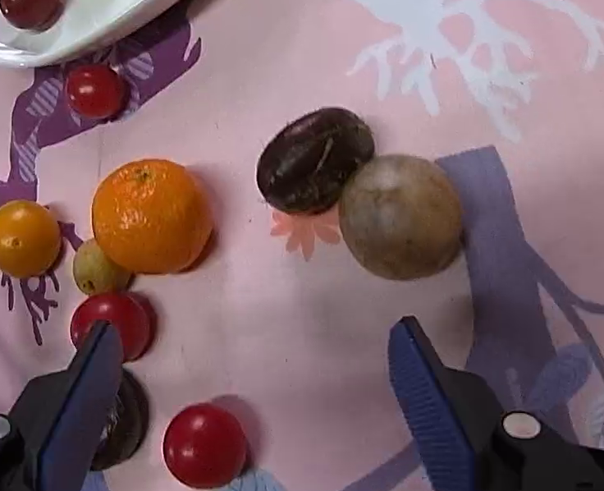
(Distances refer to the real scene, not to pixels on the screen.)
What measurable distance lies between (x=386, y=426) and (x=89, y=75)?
8.09 inches

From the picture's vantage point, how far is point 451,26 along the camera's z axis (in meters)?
0.182

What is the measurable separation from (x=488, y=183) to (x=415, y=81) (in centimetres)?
4.9

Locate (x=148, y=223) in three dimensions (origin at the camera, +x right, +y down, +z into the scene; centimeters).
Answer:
(-5.5, -0.7, 17.5)

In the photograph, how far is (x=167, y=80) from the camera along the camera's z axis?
23.0 cm

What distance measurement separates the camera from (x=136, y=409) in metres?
0.191

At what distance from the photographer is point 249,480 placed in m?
0.177

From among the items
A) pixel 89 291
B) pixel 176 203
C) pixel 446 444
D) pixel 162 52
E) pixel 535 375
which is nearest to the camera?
pixel 446 444

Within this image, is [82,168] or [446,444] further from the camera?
[82,168]

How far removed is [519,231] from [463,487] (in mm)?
107

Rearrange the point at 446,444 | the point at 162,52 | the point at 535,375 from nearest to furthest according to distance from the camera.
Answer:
the point at 446,444 → the point at 535,375 → the point at 162,52

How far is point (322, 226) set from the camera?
188 millimetres

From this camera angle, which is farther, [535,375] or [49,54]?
[49,54]

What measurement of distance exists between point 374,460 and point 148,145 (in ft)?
0.551

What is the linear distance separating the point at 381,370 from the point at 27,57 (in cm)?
23.5

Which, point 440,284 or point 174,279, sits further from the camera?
point 174,279

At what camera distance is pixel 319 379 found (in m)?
0.177

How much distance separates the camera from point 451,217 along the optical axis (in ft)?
0.496

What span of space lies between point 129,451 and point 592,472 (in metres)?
0.175

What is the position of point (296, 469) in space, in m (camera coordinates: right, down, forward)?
(-0.001, 0.082, 0.173)

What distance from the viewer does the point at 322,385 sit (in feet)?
0.578

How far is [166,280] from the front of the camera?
0.208m

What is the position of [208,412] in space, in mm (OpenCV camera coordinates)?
(-32, 60, 170)
